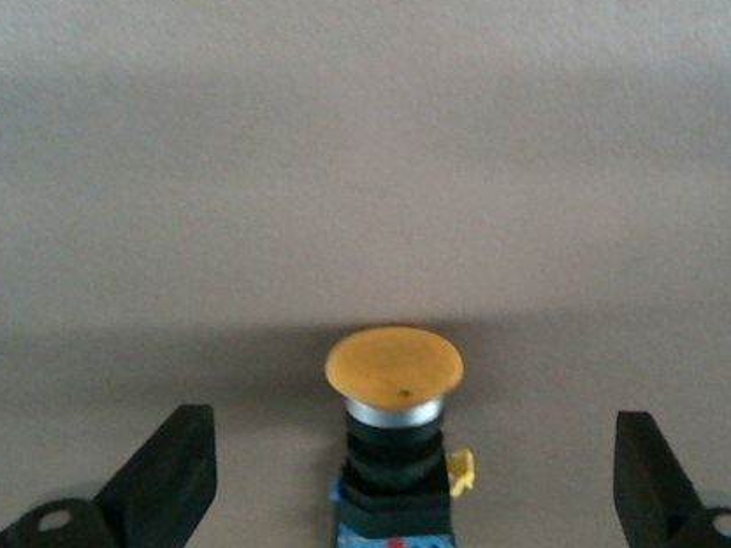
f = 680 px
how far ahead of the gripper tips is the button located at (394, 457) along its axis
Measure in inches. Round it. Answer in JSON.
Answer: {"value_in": 1}
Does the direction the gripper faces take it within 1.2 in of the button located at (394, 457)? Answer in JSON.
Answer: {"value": true}
